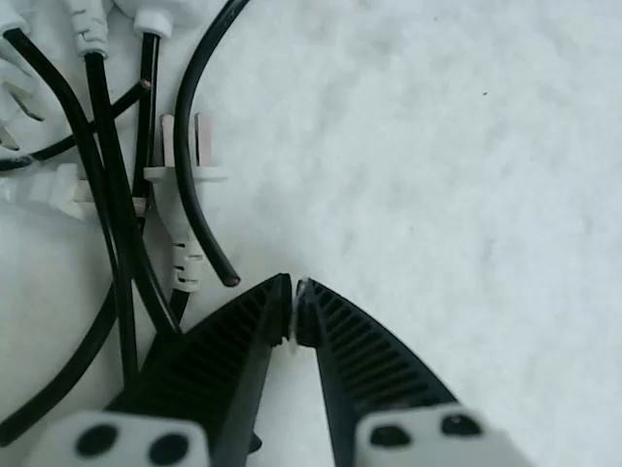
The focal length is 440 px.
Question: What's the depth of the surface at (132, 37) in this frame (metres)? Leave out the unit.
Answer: 0.147

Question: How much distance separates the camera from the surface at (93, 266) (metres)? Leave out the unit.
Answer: 0.139

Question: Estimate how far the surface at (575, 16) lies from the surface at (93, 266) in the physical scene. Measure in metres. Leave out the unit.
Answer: 0.177

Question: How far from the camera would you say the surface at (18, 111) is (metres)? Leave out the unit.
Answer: 0.145

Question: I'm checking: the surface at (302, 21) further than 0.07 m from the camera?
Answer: Yes.

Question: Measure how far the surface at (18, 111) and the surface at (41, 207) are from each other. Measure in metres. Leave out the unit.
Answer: 0.034

